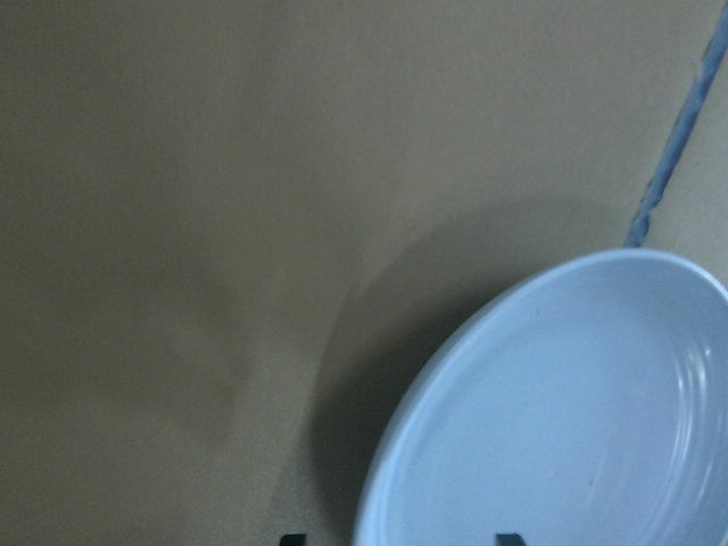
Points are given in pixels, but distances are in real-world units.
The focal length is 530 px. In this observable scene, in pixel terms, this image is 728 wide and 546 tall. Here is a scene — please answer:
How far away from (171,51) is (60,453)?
5.01 inches

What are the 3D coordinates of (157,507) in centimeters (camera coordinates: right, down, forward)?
(-7.0, 7.8, 17.8)

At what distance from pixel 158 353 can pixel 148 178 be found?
5.5cm

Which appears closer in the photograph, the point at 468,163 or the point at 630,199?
the point at 468,163

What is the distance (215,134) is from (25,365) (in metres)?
0.089

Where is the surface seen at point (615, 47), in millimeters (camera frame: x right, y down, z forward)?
(97, -88, 204)

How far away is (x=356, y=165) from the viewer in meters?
0.179

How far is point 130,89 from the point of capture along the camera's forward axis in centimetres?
15.2

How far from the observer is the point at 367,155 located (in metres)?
0.179

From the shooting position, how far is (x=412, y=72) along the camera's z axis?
179 mm

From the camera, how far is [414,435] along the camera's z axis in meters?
0.197

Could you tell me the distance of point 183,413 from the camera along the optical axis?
0.574 feet

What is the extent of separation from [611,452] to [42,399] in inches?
8.98

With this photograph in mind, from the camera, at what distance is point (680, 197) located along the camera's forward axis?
22.9 centimetres

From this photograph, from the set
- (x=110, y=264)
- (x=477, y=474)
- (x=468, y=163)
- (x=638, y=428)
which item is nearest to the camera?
(x=110, y=264)

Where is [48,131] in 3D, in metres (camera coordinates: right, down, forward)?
(-0.088, -0.040, 0.147)

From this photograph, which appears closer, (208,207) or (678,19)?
(208,207)

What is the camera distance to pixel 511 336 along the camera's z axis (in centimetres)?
20.7

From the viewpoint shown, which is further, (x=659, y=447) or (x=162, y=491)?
(x=659, y=447)

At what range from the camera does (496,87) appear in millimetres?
190

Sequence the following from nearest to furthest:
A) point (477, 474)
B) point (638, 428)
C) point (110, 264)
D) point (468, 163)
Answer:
1. point (110, 264)
2. point (468, 163)
3. point (477, 474)
4. point (638, 428)

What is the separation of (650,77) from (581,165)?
4.6 centimetres

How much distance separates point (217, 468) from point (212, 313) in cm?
5.5
